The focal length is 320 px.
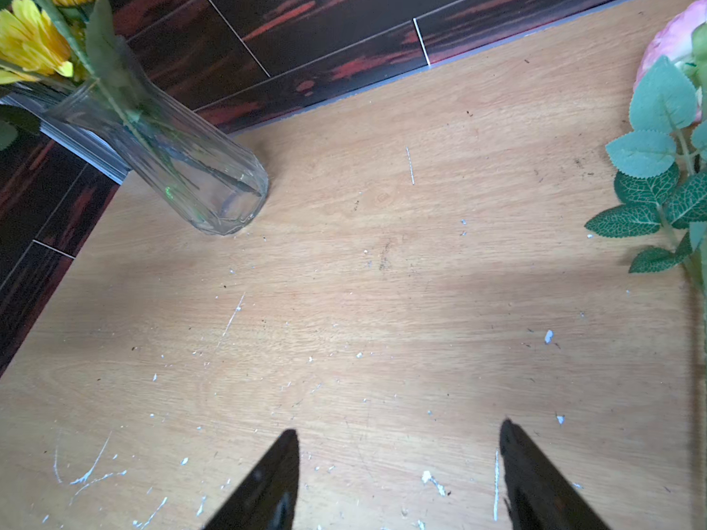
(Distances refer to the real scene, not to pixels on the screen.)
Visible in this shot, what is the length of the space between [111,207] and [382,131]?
1.817ft

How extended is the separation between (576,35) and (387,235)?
0.268 meters

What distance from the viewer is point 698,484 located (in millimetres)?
132

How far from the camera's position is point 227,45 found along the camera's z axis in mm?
451

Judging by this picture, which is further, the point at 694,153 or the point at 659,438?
the point at 694,153

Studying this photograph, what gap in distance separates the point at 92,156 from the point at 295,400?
705 mm

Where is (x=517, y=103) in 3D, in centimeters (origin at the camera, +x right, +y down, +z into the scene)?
(16.0, -14.6, 29.1)

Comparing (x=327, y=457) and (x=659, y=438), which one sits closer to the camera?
(x=659, y=438)

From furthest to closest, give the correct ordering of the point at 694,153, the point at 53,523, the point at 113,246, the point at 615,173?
1. the point at 113,246
2. the point at 53,523
3. the point at 615,173
4. the point at 694,153

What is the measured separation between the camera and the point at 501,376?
7.73 inches

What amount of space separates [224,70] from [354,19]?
20.8 cm

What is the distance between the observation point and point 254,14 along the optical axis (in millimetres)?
410

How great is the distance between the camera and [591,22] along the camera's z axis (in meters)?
0.290

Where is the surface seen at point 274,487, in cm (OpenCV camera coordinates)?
(-1.9, 5.2, 8.3)

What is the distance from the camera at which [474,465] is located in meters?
0.184

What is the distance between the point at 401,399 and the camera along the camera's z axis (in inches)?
8.77

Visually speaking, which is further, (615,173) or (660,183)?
(615,173)

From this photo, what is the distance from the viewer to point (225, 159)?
1.229 feet

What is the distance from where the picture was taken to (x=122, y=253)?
0.542m

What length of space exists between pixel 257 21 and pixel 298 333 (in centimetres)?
36.9

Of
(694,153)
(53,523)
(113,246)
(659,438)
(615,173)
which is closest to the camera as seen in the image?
(659,438)

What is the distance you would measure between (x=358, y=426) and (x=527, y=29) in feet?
1.425

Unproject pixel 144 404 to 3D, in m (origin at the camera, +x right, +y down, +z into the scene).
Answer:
(-0.209, 0.132, 0.355)
